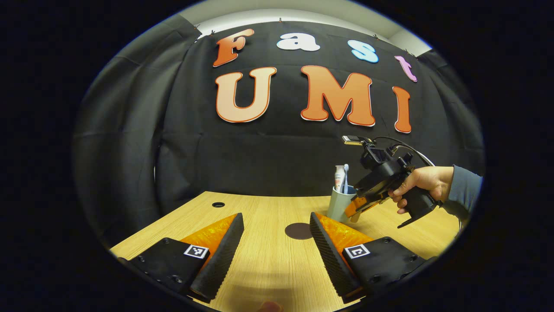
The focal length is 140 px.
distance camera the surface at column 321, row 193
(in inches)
25.7 in.
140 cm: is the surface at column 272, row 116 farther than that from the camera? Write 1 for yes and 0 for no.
0
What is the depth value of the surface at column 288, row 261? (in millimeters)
235 mm.
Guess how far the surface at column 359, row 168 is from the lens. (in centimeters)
62.3 cm.
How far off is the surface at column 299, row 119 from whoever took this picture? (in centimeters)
59.5 cm.
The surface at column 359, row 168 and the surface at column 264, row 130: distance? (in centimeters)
52.6 cm.
